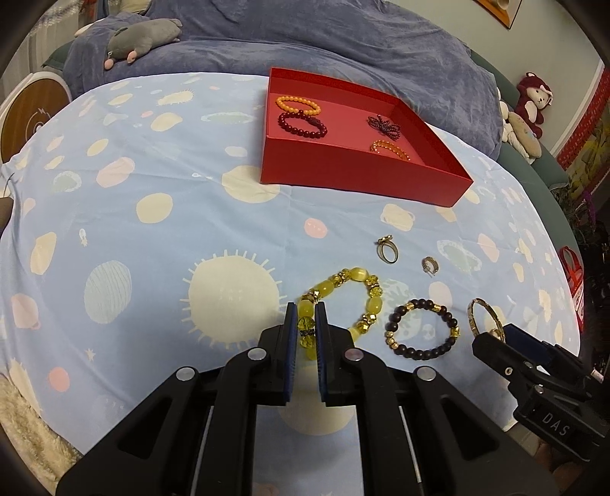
### What is the depth value of the spot at column 341, row 329?
A. 6 centimetres
B. 4 centimetres
C. 10 centimetres
C.

### Is it more than 30 centimetres from the camera to the spot at column 288, row 267?
A. Yes
B. No
B.

### how far the spot at column 327, row 340 from the spot at column 481, row 378
A. 18 centimetres
B. 11 centimetres
A.

### What depth does the camera see the spot at column 140, row 180 at?
A. 30 centimetres
B. 17 centimetres
C. 50 centimetres
B.

### Can you tell how far the spot at column 310, row 263 is from the camera?
A. 17 centimetres
B. 8 centimetres
C. 71 centimetres
D. 35 centimetres
A.

### Measure the spot at column 398, row 241 to the spot at column 341, row 329, straight line.
A. 13 centimetres
B. 8 centimetres
A.

### Which would the camera see as farther away: the spot at column 327, row 340 or the spot at column 481, row 378?
A. the spot at column 481, row 378
B. the spot at column 327, row 340
A.

### Estimate the distance from the camera to the spot at column 398, row 241.
A. 20 centimetres
B. 79 centimetres
C. 40 centimetres
A.

